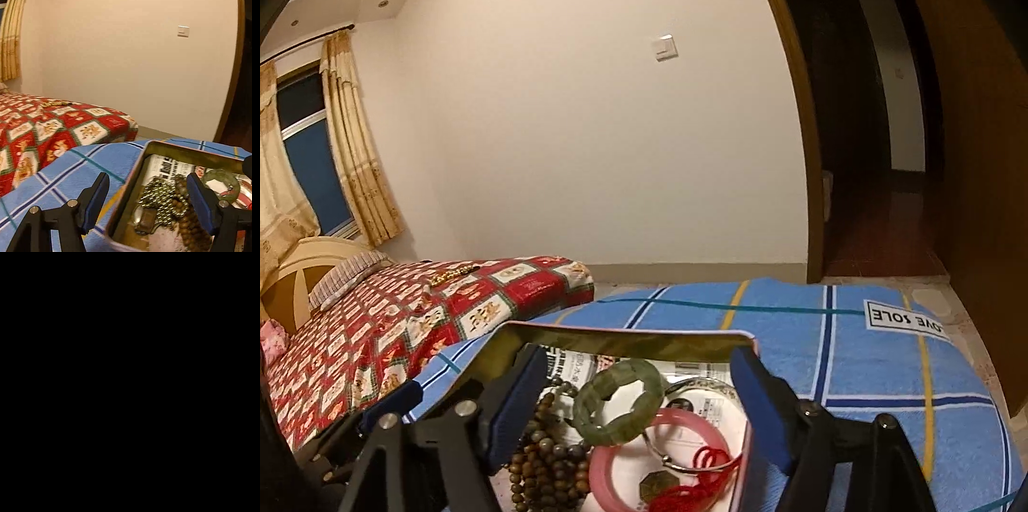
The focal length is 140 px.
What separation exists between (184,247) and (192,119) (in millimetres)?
1214

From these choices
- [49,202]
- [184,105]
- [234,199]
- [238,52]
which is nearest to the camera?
[234,199]

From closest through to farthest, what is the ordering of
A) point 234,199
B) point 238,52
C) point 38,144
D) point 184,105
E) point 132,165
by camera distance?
point 234,199 < point 132,165 < point 38,144 < point 238,52 < point 184,105

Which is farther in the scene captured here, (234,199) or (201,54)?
(201,54)

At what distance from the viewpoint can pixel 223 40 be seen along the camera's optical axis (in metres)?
0.77

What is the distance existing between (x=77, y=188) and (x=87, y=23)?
64.63 inches

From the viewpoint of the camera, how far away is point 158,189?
0.497 feet

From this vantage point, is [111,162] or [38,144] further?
[38,144]

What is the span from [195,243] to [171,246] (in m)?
0.03

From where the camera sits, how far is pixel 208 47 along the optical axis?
86.0 cm

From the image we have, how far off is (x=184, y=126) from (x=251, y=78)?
2030 millimetres

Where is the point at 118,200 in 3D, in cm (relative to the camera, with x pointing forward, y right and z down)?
(11.9, -0.8, 6.9)

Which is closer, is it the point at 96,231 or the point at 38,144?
the point at 96,231

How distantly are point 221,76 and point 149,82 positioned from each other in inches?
24.84

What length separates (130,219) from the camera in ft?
0.46

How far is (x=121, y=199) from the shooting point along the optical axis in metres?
0.12

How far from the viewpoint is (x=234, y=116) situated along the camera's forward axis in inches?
86.33

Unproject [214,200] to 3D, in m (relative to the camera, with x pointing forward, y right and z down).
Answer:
(0.067, 0.055, 0.046)

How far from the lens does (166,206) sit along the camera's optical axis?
134 mm

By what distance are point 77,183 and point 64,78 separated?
5.899 feet

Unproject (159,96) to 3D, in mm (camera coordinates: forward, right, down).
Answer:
(1230, 296, -270)

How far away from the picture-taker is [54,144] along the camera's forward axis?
284mm

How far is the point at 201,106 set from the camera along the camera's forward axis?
1091mm
